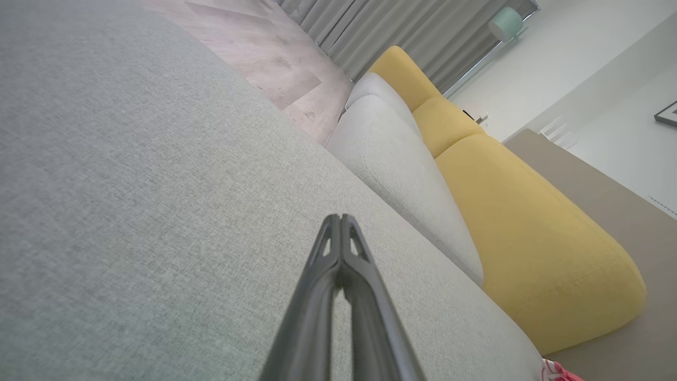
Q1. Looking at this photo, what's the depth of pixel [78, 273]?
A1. 4.3 inches

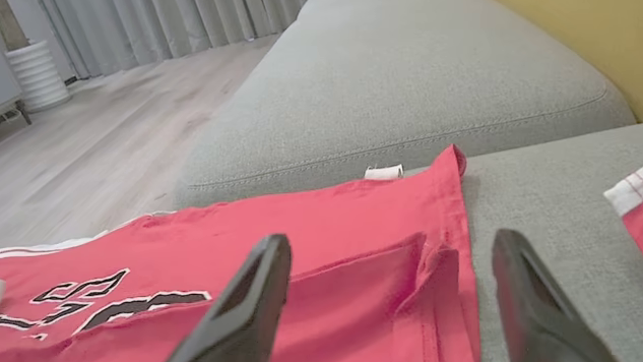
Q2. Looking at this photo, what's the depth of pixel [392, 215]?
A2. 12.2 inches

